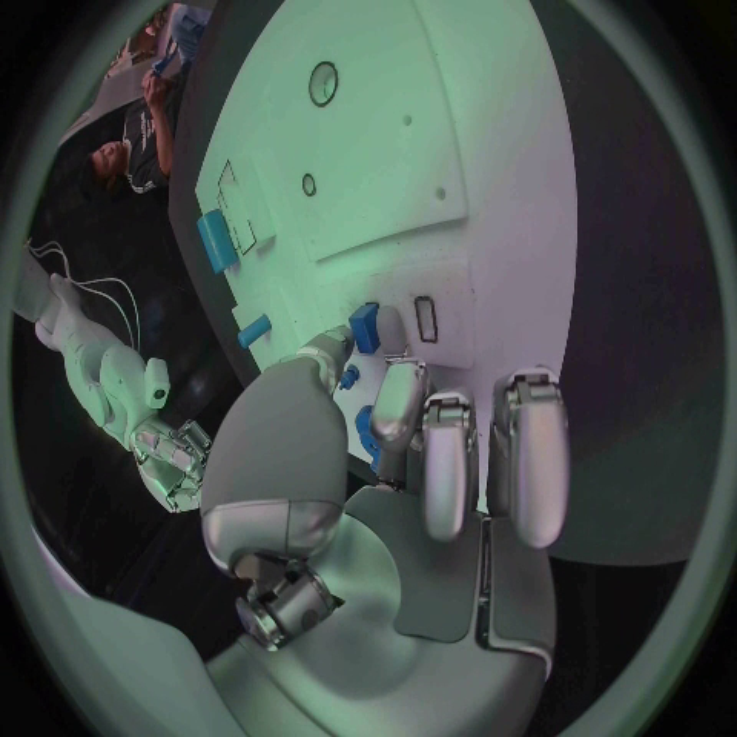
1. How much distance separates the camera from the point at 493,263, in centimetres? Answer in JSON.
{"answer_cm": 8.6}
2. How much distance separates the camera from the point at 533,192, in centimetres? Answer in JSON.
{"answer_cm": 6.0}
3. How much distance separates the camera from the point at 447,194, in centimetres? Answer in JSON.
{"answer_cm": 7.7}
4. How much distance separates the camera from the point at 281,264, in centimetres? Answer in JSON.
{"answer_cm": 17.8}
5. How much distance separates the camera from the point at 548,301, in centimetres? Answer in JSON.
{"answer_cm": 7.8}
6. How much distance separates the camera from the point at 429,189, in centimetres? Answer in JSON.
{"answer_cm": 8.0}
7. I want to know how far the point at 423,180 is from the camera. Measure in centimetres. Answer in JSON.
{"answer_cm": 7.9}
